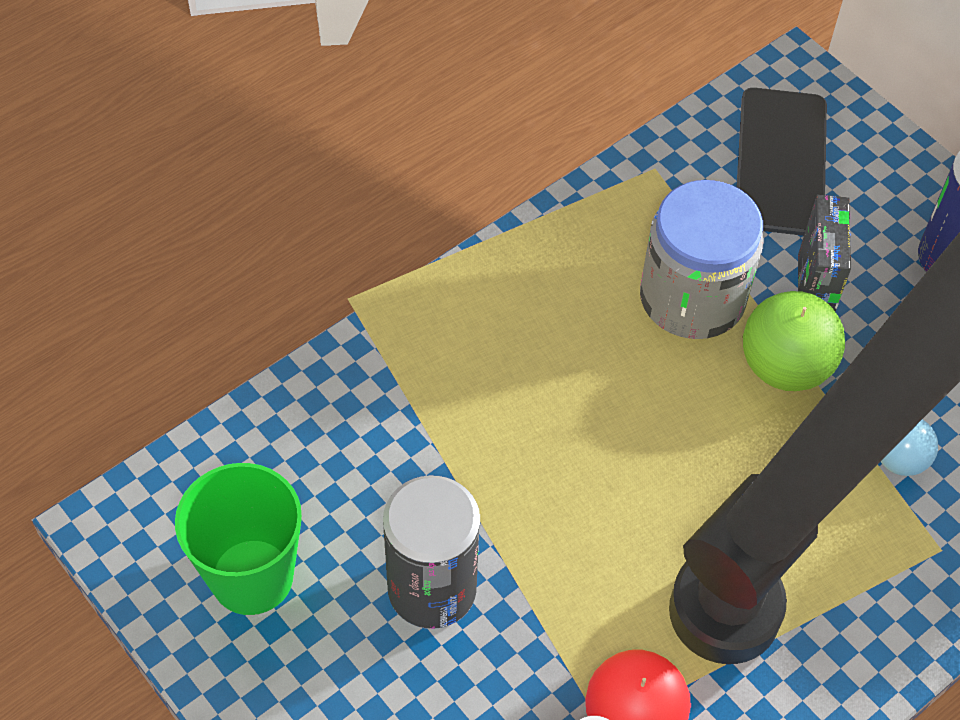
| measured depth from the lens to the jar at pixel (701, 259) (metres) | 1.25 |
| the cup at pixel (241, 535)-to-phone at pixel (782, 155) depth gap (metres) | 0.21 |
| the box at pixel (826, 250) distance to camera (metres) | 1.29 |
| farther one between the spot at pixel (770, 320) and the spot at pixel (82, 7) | spot at pixel (82, 7) |
